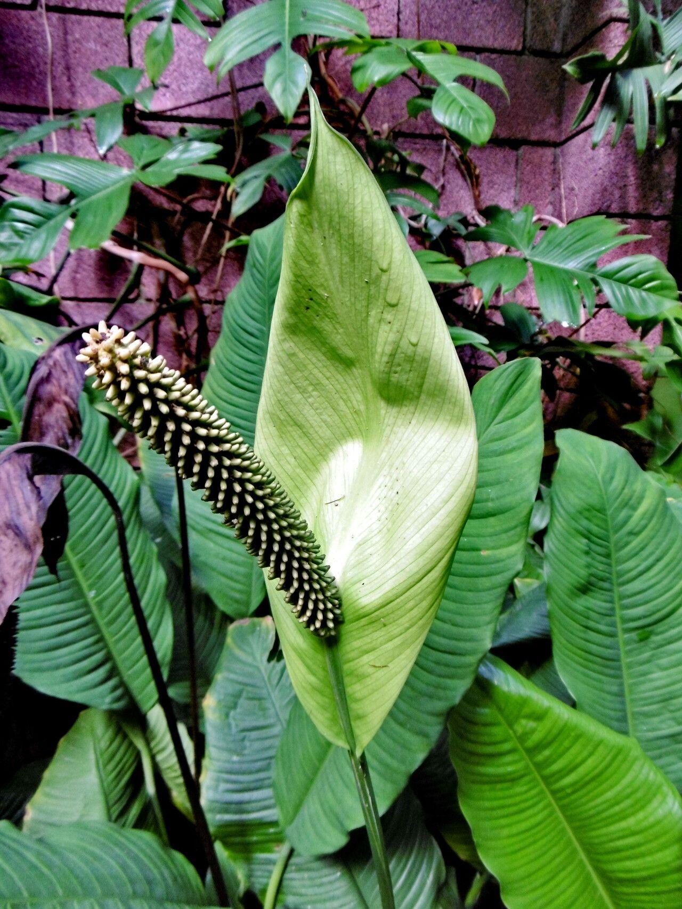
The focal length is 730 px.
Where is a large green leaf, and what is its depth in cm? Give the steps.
Position in the image: (361, 429)
Opposite edges: (311, 92), (370, 738)
Apparent size = sqrt((370 - 311)**2 + (738 - 92)**2) = 649 px
Actual size ~ 28.5 cm
Depth = focal length * actual size / apparent size = 730 * 28.5 / 649 = 32.1 cm
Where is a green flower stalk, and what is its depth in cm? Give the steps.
Position in the image: (217, 469)
Opposite edges: (96, 330), (339, 622)
Apparent size = sqrt((339 - 96)**2 + (622 - 330)**2) = 380 px
Actual size ~ 15.7 cm
Depth = focal length * actual size / apparent size = 730 * 15.7 / 380 = 30.2 cm
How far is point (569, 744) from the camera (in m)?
0.398
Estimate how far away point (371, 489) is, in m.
0.328
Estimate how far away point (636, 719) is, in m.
0.459
